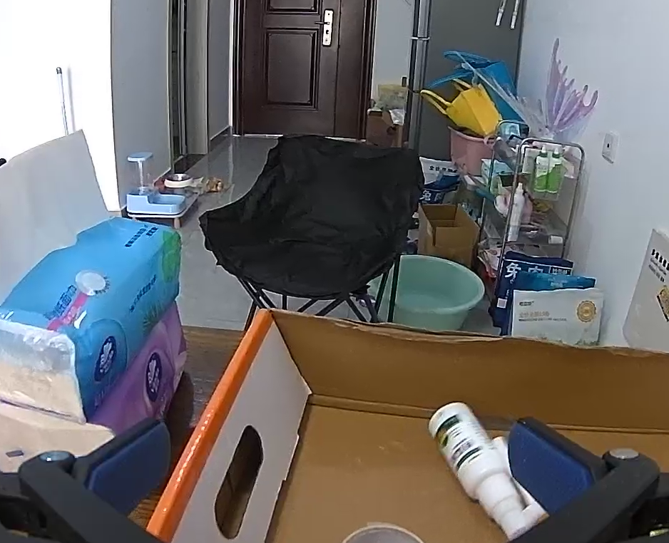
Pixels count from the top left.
Comparing the point at (x=473, y=162) with the orange-edged cardboard box at (x=230, y=409), the object at greater depth is the point at (x=473, y=162).
Comparing the green label at (x=468, y=452) with the point at (x=341, y=63), the object at greater depth is the point at (x=341, y=63).
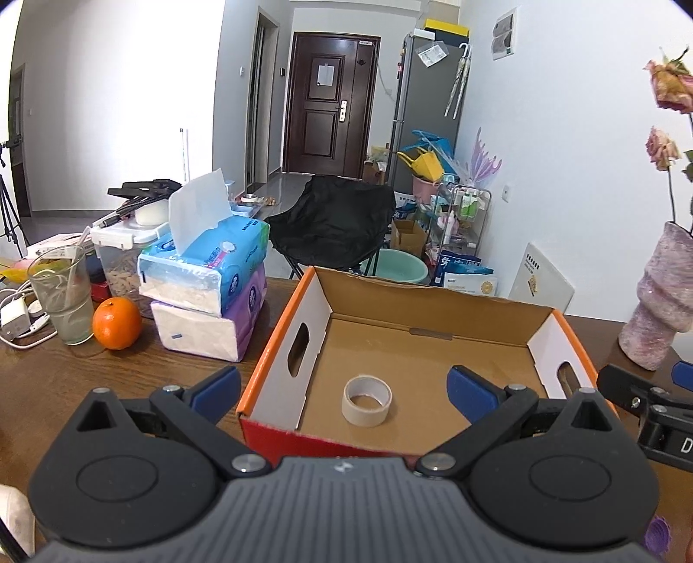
Comparing the cardboard box at (x=438, y=299) with the point at (x=170, y=235), the object at greater depth is the cardboard box at (x=438, y=299).
Comparing the point at (x=435, y=22) with the point at (x=454, y=428), the object at greater depth is the point at (x=435, y=22).
